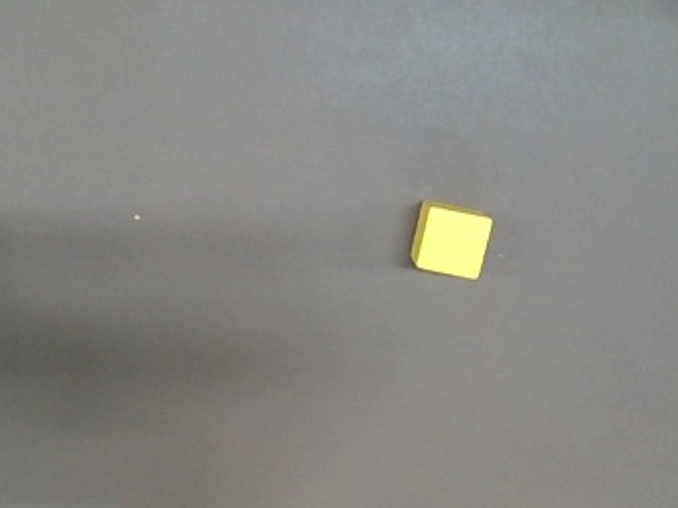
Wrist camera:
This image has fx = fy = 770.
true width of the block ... 54 millimeters.
